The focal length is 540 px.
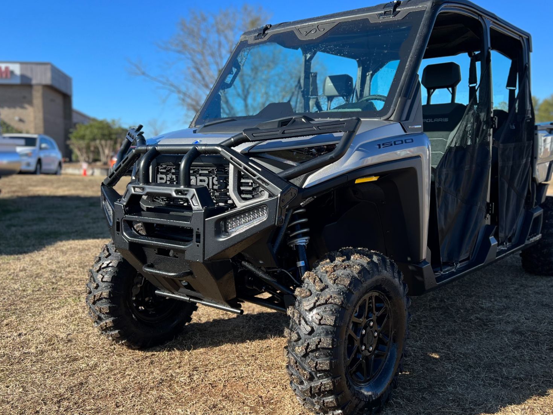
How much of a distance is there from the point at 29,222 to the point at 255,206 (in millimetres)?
8906

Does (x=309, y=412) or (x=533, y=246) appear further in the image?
(x=533, y=246)

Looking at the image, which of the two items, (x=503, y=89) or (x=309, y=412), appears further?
(x=503, y=89)

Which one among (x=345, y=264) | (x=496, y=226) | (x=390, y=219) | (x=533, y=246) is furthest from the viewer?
(x=533, y=246)

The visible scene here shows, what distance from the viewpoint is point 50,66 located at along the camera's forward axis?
40559 mm

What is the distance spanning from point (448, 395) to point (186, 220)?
1.96 meters

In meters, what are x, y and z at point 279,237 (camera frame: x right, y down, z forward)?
(0.02, 0.17, 3.10)

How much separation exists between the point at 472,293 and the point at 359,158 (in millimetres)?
3237

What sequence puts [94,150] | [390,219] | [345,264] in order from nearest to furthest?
[345,264] → [390,219] → [94,150]

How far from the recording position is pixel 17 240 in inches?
332

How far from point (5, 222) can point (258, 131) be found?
8.94m

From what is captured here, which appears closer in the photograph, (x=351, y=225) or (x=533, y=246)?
(x=351, y=225)

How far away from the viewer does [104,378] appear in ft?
11.9

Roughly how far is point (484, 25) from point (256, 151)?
102 inches

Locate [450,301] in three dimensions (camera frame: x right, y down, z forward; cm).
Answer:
(174, 94, 532)

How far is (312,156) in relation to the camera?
3.08 m

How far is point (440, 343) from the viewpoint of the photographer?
166 inches

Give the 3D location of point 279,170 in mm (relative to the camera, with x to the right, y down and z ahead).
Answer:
(15, -205, 3008)

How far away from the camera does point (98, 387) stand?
3.51 meters

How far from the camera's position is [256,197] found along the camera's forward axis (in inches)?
116

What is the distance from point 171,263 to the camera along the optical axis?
10.6ft

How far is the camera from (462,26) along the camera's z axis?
465 centimetres

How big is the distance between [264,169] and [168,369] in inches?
70.2
